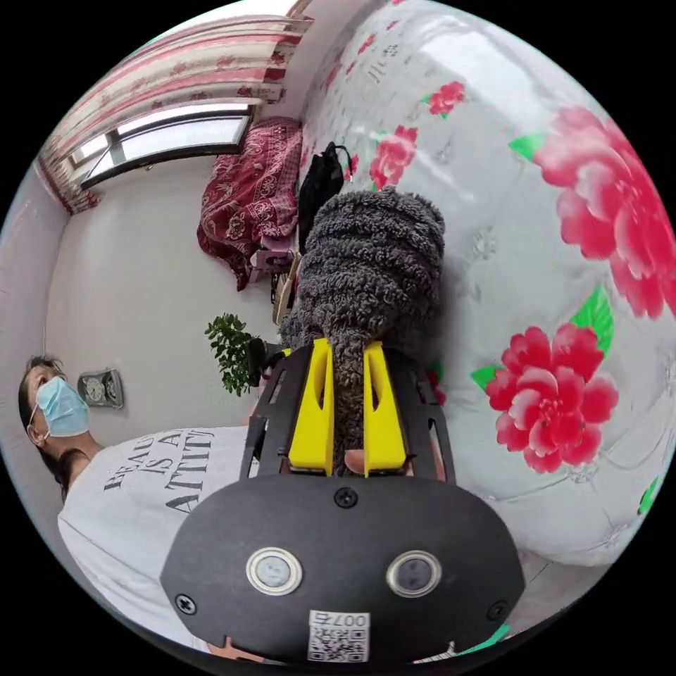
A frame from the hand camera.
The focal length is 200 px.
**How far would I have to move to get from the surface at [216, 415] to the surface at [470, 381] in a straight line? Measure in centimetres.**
157.0 centimetres

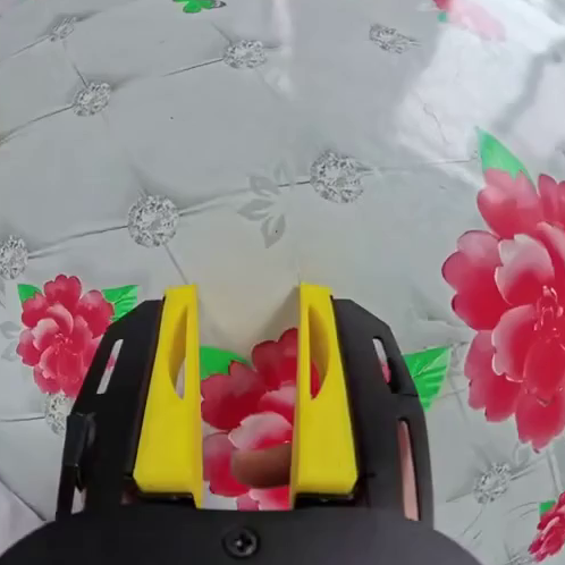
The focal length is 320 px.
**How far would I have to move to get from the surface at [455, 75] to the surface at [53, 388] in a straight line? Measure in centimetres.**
39.2 centimetres

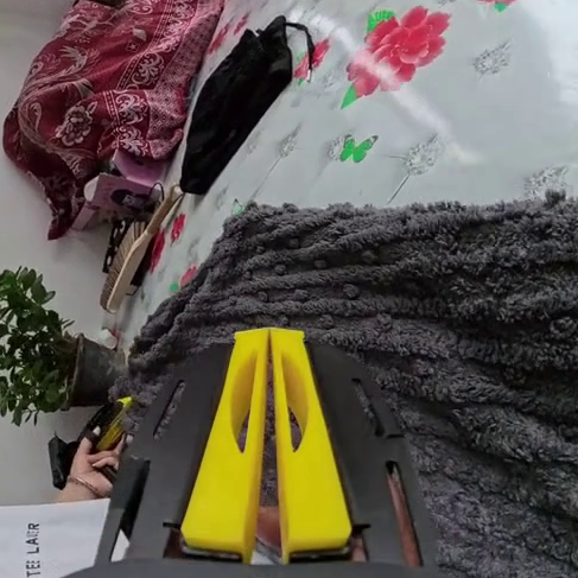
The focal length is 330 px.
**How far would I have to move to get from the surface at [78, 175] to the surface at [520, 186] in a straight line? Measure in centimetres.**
136.2 centimetres

